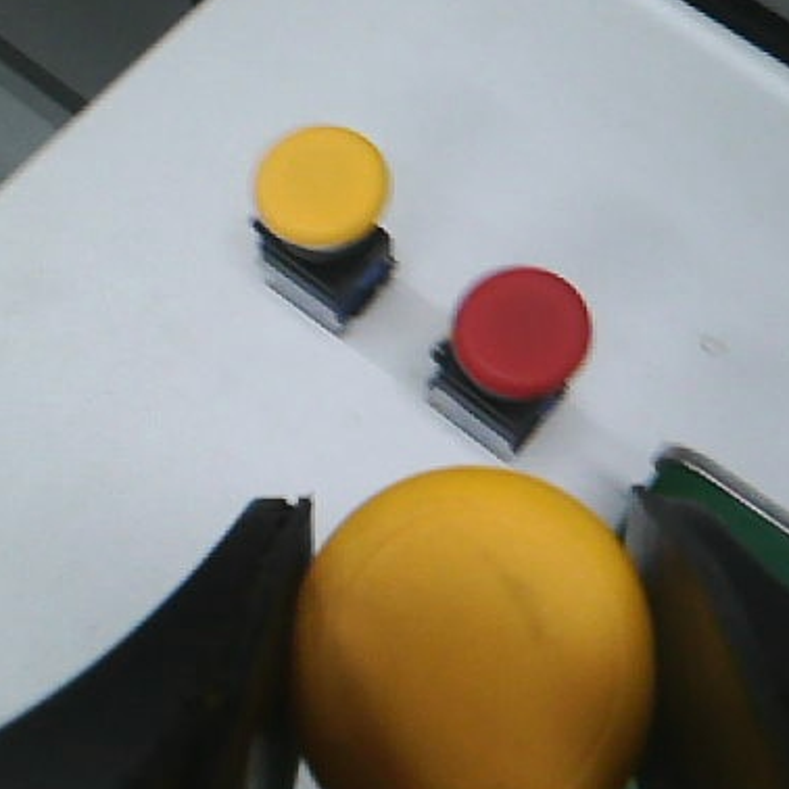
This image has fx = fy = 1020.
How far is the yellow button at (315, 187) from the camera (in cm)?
28.2
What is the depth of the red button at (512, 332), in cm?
27.8
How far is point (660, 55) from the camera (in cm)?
39.7
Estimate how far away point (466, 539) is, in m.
0.106
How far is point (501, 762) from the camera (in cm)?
9.8
